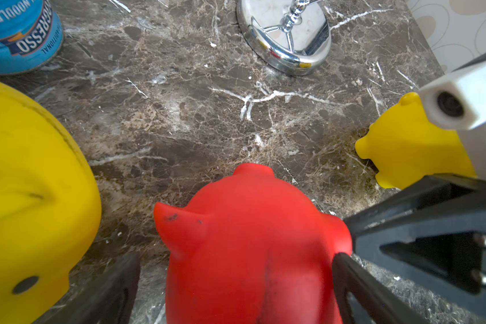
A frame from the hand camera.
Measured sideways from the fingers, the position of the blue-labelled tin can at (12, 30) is 6.0 in to the left.
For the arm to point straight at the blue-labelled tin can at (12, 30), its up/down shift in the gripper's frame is 3.9 in up.
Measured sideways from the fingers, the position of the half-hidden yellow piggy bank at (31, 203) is 2.9 in to the left.
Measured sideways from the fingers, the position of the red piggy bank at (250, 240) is 0.3 in to the right.
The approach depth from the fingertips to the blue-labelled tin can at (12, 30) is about 3.6 in.
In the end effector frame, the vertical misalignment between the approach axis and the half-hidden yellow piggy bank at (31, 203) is 1.6 in up.
